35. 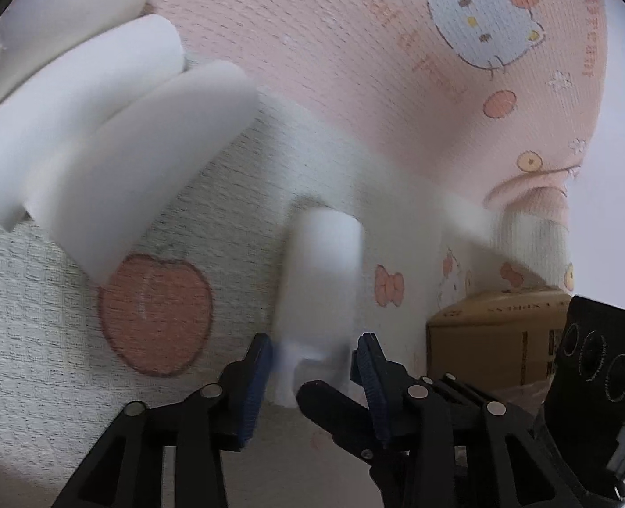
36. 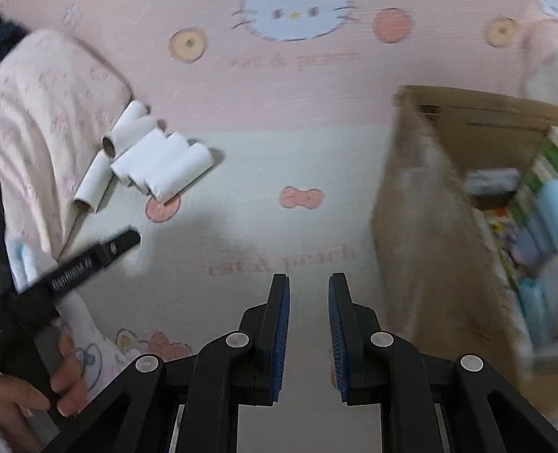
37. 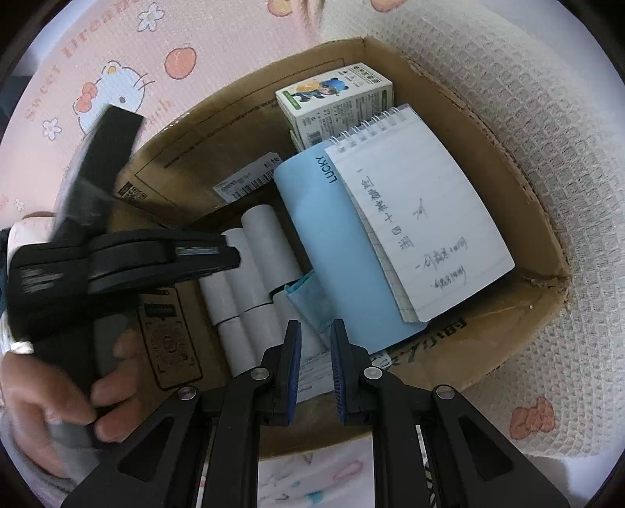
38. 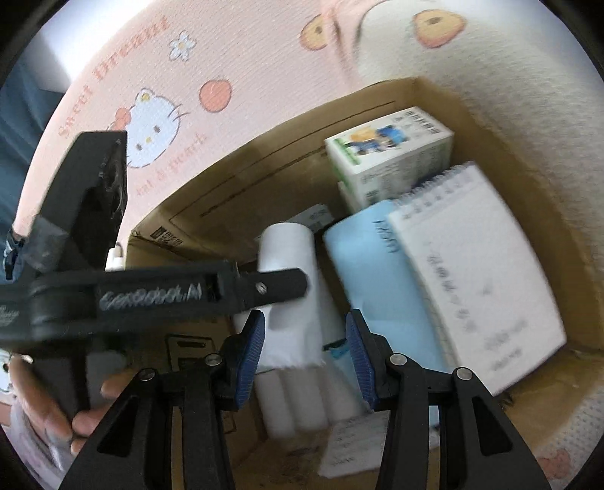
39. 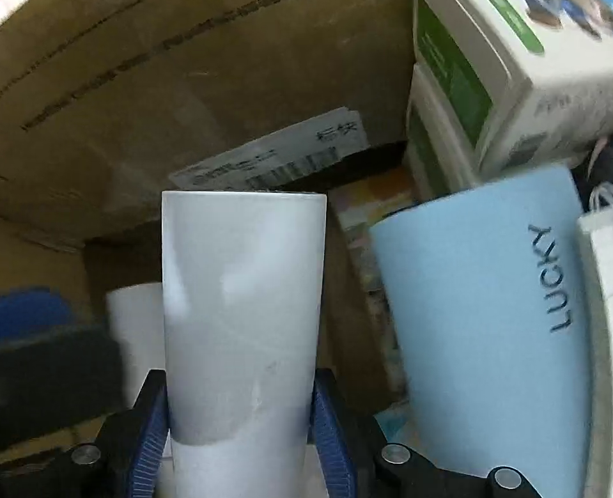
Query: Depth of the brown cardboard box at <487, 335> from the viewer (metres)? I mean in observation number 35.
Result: About 0.23 metres.
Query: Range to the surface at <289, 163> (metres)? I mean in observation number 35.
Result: About 0.17 metres.
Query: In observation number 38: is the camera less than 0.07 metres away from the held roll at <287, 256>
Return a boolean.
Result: False
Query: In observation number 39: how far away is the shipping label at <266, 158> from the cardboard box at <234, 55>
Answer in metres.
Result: About 0.07 metres.
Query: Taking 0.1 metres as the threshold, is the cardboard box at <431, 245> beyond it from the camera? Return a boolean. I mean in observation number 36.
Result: True
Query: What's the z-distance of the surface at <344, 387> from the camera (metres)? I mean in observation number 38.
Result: About 0.19 metres.
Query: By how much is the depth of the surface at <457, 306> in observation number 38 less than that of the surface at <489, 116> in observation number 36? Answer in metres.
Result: 0.10 metres.
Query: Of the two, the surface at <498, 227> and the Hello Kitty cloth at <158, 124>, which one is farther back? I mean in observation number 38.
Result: The Hello Kitty cloth at <158, 124>.
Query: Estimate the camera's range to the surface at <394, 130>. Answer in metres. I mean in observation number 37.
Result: About 0.14 metres.
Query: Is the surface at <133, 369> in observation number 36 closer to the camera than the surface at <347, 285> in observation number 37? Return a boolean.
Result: True
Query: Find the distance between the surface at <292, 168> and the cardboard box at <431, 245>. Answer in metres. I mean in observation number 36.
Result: About 0.27 metres.
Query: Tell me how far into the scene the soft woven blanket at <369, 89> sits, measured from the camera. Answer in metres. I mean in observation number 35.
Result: About 0.22 metres.
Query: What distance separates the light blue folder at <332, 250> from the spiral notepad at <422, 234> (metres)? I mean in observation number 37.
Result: About 0.06 metres.
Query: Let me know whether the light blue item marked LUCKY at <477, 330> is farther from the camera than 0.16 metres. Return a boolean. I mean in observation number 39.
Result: False
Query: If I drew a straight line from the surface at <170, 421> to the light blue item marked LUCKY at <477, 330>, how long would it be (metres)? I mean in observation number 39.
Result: About 0.09 metres.
